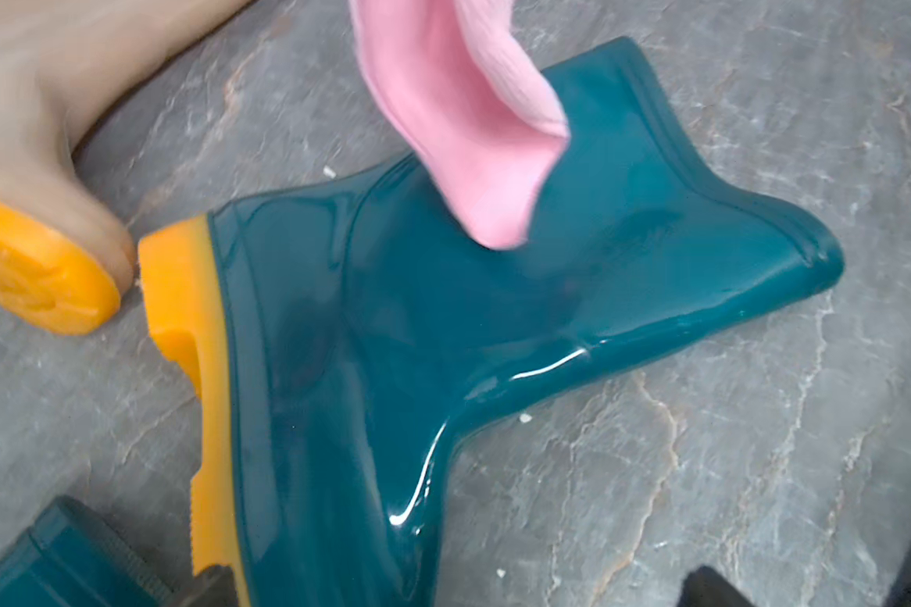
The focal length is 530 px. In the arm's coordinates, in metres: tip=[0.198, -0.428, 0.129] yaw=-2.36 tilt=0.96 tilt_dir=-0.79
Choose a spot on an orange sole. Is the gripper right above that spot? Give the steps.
Orange sole: pixel (14, 256)
Going straight down, the gripper lands at: (462, 586)
Offset right in the image ≈ -0.159 m
Offset up in the image ≈ 0.098 m
Image right, in the arm's axes = (cos(yaw), sin(yaw)) = (cos(-2.36), sin(-2.36)) = (-0.710, -0.704)
Image up, in the arm's axes = (-sin(yaw), cos(yaw)) = (0.704, -0.710)
Move = offset right × image right + offset up × image up = -0.159 × (-0.710, -0.704) + 0.098 × (0.704, -0.710) = (0.182, 0.042) m
Goal = tip + move = (0.198, -0.428) + (0.182, 0.042) = (0.380, -0.386) m
Distance to move = √(0.182² + 0.042²) = 0.187 m
Lined up (within 0.02 m)? 0.187 ≥ 0.02, so no
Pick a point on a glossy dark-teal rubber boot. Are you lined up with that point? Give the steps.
Glossy dark-teal rubber boot: pixel (358, 334)
Going straight down, the gripper lands at: (462, 586)
Offset right in the image ≈ -0.038 m
Offset up in the image ≈ 0.079 m
Image right, in the arm's axes = (cos(yaw), sin(yaw)) = (cos(-2.36), sin(-2.36)) = (-0.710, -0.704)
Image up, in the arm's axes = (-sin(yaw), cos(yaw)) = (0.704, -0.710)
Move = offset right × image right + offset up × image up = -0.038 × (-0.710, -0.704) + 0.079 × (0.704, -0.710) = (0.083, -0.029) m
Goal = tip + move = (0.198, -0.428) + (0.083, -0.029) = (0.281, -0.457) m
Distance to move = √(0.083² + (-0.029)²) = 0.088 m
Lined up (within 0.02 m)? 0.088 ≥ 0.02, so no
